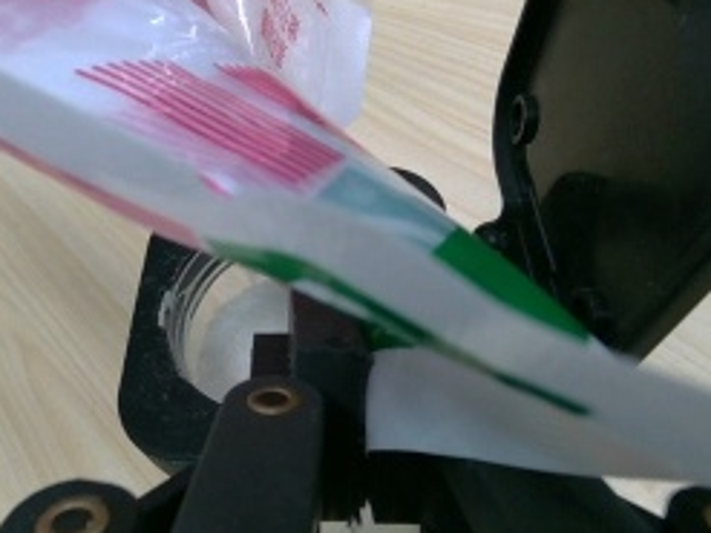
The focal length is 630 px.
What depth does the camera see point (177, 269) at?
14.2cm
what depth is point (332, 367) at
8.3cm
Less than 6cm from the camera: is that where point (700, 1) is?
Nope
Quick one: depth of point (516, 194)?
13.4cm
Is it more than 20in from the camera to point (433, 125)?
Nope
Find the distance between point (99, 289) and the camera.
25.3cm
